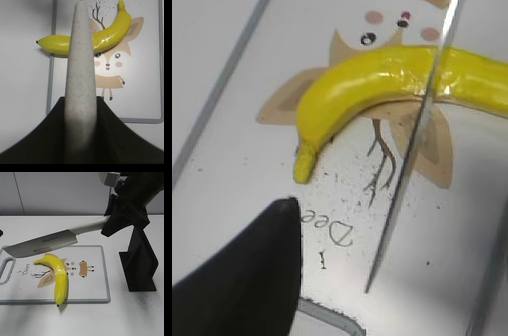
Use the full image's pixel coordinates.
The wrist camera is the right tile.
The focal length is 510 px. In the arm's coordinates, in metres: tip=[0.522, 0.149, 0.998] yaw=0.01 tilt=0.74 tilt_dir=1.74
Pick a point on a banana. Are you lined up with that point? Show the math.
Banana: pixel (372, 81)
Going straight down, the gripper lands at: (448, 279)
Error right in the picture: about -0.042 m
Error up in the picture: about 0.113 m
Picture right, in the arm's axes = (cos(yaw), sin(yaw)) = (cos(0.01), sin(0.01)) = (1.000, 0.010)
Picture up, in the arm's axes = (-sin(yaw), cos(yaw)) = (-0.010, 1.000)
Move = error right * picture right + error up * picture up = -0.042 * (1.000, 0.010) + 0.113 * (-0.010, 1.000) = (-0.043, 0.113) m
Goal = tip + move = (0.522, 0.149) + (-0.043, 0.113) = (0.479, 0.262) m
Distance to move = sqrt((-0.043)^2 + 0.113^2) = 0.121 m
Lined up (within 0.02 m)? 0.121 >= 0.02, so no
